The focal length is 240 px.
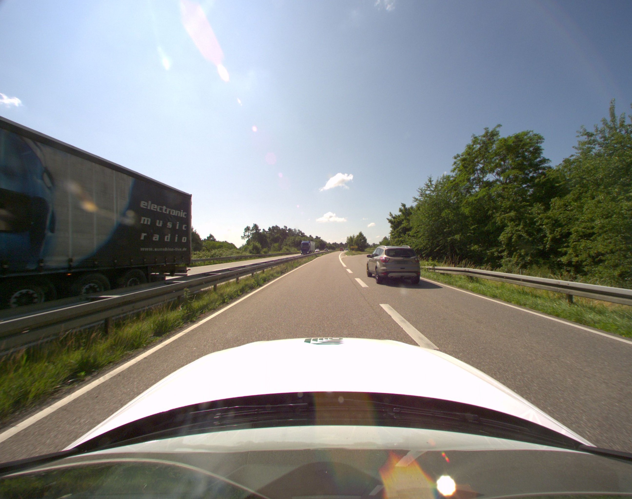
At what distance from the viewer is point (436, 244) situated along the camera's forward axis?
26.5 meters

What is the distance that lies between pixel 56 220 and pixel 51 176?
0.92 metres

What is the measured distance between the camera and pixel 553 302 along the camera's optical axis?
5.98 m

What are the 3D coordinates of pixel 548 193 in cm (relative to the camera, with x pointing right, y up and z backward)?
(1749, 414, -1809)

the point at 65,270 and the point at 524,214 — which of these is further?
the point at 524,214

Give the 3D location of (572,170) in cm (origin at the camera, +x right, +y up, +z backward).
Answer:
(1520, 462, -1425)

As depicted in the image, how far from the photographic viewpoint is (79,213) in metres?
5.64

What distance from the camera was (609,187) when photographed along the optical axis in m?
12.5

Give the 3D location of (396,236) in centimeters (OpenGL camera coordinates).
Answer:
(1080, 160, -3366)

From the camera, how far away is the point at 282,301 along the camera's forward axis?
23.3 feet

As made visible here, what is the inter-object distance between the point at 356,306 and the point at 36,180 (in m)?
7.47

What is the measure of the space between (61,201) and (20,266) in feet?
5.04

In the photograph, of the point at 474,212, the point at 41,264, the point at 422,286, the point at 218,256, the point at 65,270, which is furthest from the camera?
the point at 218,256

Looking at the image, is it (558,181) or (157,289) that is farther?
(558,181)

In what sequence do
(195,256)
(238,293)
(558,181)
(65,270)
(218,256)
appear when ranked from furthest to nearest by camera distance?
(218,256)
(558,181)
(195,256)
(238,293)
(65,270)

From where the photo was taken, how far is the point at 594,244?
1270cm

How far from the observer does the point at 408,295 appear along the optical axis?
7.82 meters

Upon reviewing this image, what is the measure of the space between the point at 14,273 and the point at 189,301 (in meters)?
3.03

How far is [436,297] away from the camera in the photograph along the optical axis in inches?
294

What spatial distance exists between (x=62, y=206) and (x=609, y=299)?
11.8 m

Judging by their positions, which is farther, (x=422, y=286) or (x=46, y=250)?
(x=422, y=286)

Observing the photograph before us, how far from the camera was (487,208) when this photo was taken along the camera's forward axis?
2142cm

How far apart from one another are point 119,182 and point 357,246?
58.4 m
